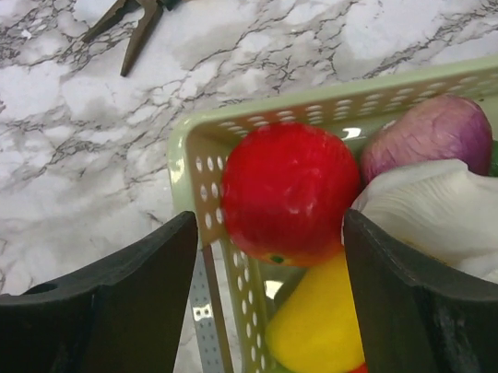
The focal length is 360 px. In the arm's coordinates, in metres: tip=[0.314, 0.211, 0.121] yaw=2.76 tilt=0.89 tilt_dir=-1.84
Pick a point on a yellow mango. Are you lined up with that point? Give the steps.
Yellow mango: pixel (313, 338)
Where the gripper would land, going straight down: (277, 214)
Offset right in the image ≈ 0.014 m
Offset up in the image ≈ -0.072 m
Image right, in the arm's axes = (cos(yaw), sin(yaw)) = (cos(2.76), sin(2.76)) = (-0.928, 0.372)
Image up, in the arm's axes = (-sin(yaw), cos(yaw)) = (-0.372, -0.928)
Move = offset right × image right + offset up × image up = 0.014 × (-0.928, 0.372) + (-0.072) × (-0.372, -0.928) = (0.014, 0.072) m
New position = tip + move = (0.314, 0.211) + (0.014, 0.072) = (0.328, 0.283) m
Length of the move = √(0.014² + 0.072²) = 0.073 m
Lined up (within 0.02 m)? 0.073 ≥ 0.02, so no
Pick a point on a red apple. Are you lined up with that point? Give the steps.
Red apple: pixel (290, 179)
Where the gripper would land, going straight down: (277, 214)
Offset right in the image ≈ 0.006 m
Offset up in the image ≈ 0.017 m
Image right, in the arm's axes = (cos(yaw), sin(yaw)) = (cos(2.76), sin(2.76)) = (-0.928, 0.372)
Image up, in the arm's axes = (-sin(yaw), cos(yaw)) = (-0.372, -0.928)
Move = offset right × image right + offset up × image up = 0.006 × (-0.928, 0.372) + 0.017 × (-0.372, -0.928) = (-0.012, -0.014) m
New position = tip + move = (0.314, 0.211) + (-0.012, -0.014) = (0.302, 0.197) m
Length of the move = √((-0.012)² + (-0.014)²) = 0.018 m
Lined up (within 0.02 m)? 0.018 < 0.02, so yes
